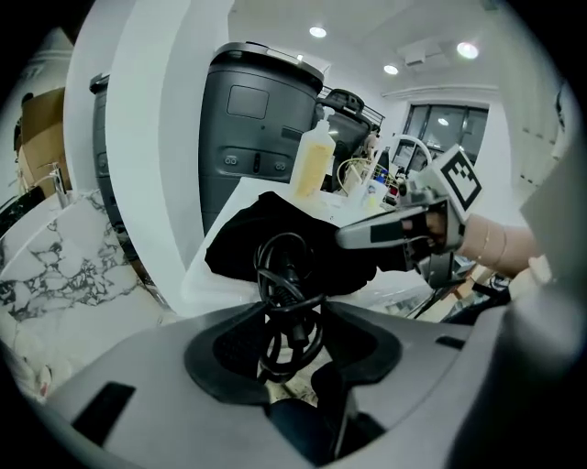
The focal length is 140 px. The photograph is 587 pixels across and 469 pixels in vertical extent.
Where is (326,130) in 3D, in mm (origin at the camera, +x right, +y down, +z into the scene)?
(101, -309, 347)

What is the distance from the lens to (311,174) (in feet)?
1.350

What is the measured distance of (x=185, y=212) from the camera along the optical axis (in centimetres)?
42.7

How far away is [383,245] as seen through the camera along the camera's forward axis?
0.429 feet

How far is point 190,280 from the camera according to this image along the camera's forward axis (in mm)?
135

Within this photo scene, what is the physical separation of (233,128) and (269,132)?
0.153 m

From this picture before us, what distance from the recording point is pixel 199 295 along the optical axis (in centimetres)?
12.9

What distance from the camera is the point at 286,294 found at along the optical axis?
0.099 meters

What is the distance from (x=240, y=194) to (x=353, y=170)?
39.3cm

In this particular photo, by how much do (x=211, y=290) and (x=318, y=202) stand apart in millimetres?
473

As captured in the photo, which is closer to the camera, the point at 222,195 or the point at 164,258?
the point at 164,258

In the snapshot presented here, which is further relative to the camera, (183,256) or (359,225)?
(183,256)

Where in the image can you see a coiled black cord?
(285, 274)

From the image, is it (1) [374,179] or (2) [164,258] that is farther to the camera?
(1) [374,179]

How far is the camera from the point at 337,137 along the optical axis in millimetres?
876

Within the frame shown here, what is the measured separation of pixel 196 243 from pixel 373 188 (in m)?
0.793

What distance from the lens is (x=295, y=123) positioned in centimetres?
54.1

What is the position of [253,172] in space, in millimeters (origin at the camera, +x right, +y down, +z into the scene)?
(-184, -290, 602)
